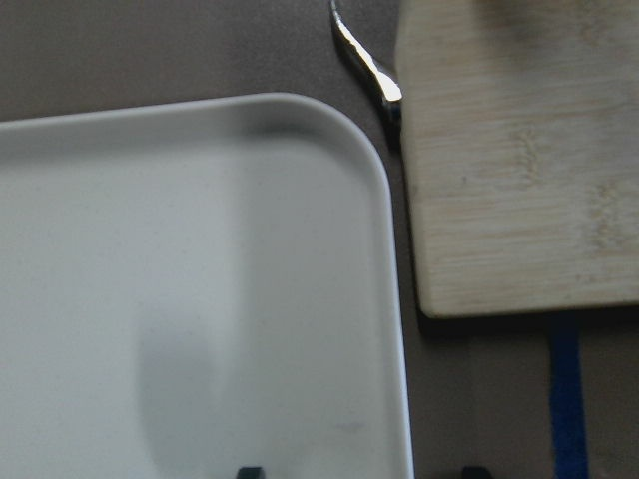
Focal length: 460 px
Q1. What's the z-distance of point (299, 233) from the camera?
(A) 0.270 meters
(B) 0.082 meters
(C) 0.149 meters
A1. C

Q2. Measure how far point (28, 37) and point (214, 62) are from each other.
(A) 0.109 meters
(B) 0.287 meters
(C) 0.067 meters
(D) 0.177 meters
A2. C

Q3. Give an estimate of the distance between point (178, 434) and point (542, 251).
(A) 0.064 meters
(B) 0.126 meters
(C) 0.246 meters
(D) 0.480 meters
A3. B

Q4. Does the gap between the lens and point (574, 341) exceed 0.2 meters?
(A) Yes
(B) No
A4. B

Q5. Check which of point (542, 251) and point (196, 80) is farther from the camera.
(A) point (196, 80)
(B) point (542, 251)
A5. A

Q6. Estimate how far from the lens point (28, 37) is.
(A) 0.159 meters
(B) 0.380 meters
(C) 0.103 meters
(D) 0.246 meters
A6. A

